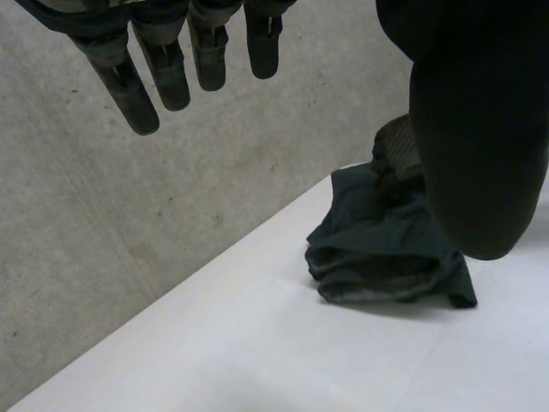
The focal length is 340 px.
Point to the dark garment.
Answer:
[377,249]

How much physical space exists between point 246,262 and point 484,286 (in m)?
0.424

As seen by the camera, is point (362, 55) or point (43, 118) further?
point (362, 55)

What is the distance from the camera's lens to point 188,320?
1.811ft

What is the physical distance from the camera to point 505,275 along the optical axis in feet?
1.161

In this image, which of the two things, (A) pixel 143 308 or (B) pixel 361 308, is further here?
(A) pixel 143 308

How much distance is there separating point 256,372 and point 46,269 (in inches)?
17.32

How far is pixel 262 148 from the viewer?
861 millimetres

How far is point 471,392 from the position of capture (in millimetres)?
261

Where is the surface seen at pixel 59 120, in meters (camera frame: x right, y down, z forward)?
(-0.386, -0.158, 0.598)

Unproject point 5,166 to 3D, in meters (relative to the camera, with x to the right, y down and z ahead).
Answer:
(-0.447, -0.070, 0.552)

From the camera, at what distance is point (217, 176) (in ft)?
2.575

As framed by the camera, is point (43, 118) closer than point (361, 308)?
No

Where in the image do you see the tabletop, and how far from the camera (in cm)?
[257,360], 39.1 cm

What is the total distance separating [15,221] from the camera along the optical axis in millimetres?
560

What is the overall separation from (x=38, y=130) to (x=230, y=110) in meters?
0.393

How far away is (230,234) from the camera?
2.637ft

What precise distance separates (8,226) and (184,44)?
19.51 inches

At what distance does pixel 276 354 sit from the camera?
0.388m
